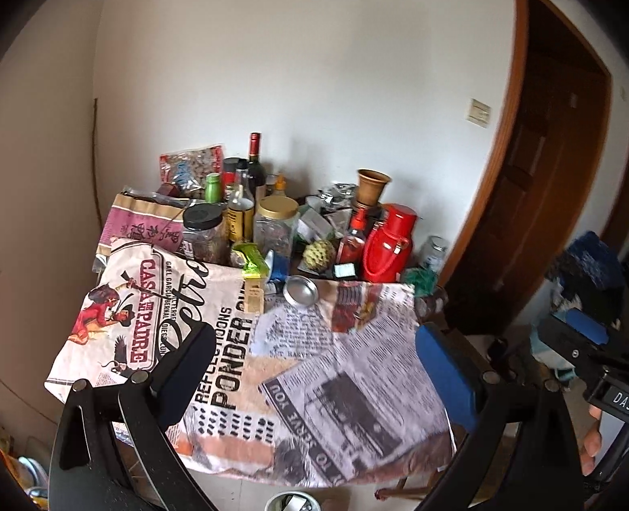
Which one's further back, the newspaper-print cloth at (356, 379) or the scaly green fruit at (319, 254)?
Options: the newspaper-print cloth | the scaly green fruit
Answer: the scaly green fruit
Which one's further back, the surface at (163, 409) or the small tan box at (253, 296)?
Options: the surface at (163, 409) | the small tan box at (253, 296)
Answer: the small tan box at (253, 296)
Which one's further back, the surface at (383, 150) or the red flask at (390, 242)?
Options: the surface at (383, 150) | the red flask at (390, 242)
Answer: the surface at (383, 150)
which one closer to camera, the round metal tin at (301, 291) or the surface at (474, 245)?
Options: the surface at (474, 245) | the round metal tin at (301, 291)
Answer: the round metal tin at (301, 291)
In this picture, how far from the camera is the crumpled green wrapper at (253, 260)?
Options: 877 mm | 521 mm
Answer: 521 mm
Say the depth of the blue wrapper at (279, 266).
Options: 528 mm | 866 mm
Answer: 528 mm
